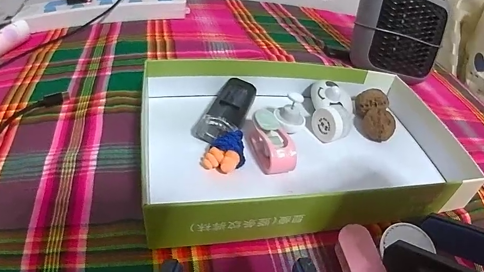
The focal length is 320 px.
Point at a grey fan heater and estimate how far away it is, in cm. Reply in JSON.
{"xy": [398, 30], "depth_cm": 30.1}
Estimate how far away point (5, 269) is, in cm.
13.9
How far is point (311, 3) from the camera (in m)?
0.583
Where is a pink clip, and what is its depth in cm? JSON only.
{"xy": [274, 143], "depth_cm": 20.7}
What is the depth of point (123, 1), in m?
0.371
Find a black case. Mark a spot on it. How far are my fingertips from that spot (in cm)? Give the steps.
Where the fingertips would meet: pixel (236, 268), depth ≈ 13.1 cm
Black case: pixel (224, 109), depth ≈ 21.7 cm
Forward = object depth - fingertip depth = 21.7 - 13.1 = 8.6 cm
Right of the fingertips ≈ -0.8 cm
Down from the fingertips ≈ -8.6 cm
Distance = √(forward² + right² + down²) = √(8.6² + (-0.8)² + (-8.6)²) = 12.2 cm
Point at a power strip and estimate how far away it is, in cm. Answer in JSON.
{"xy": [104, 1], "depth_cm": 36.8}
